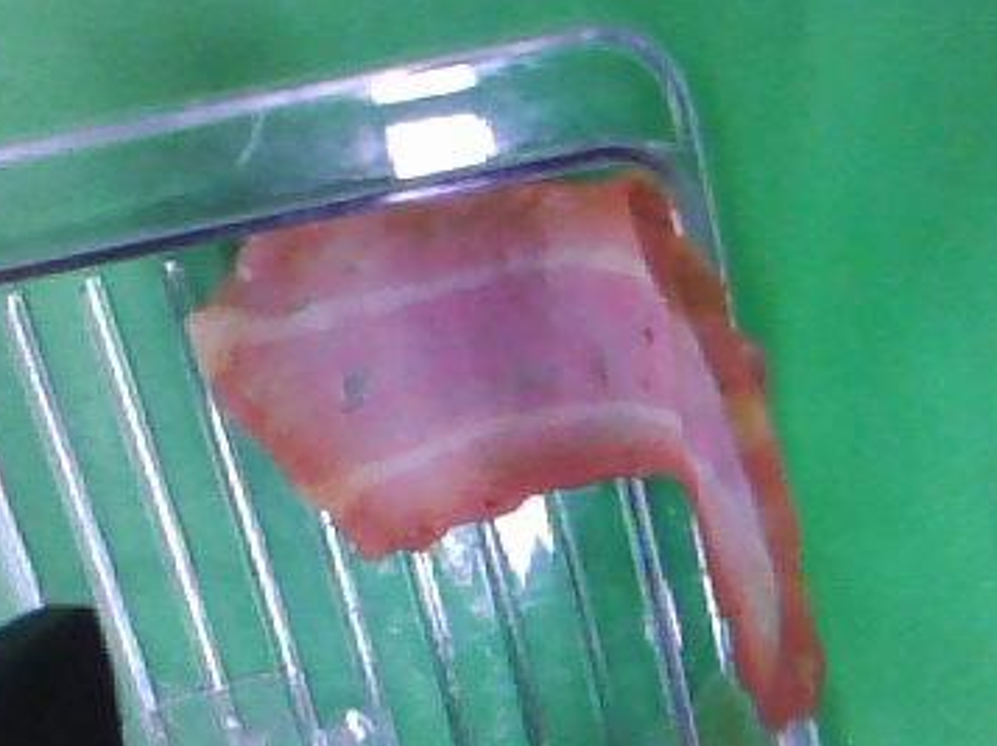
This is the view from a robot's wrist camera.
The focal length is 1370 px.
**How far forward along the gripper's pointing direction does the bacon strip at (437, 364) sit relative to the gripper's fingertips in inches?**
2.9 in

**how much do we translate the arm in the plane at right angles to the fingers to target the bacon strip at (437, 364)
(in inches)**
1.2 in to the left, 0.1 in up

